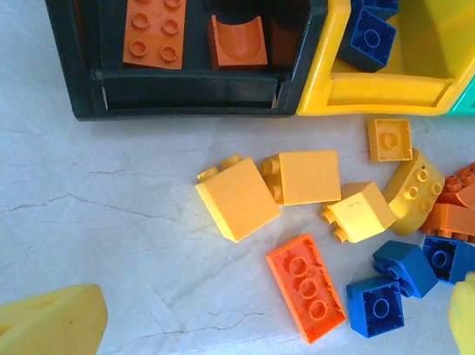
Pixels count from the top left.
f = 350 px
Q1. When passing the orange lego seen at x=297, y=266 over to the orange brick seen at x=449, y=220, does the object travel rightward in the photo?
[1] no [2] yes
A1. 2

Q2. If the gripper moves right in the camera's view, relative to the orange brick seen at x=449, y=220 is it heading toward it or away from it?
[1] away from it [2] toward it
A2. 2

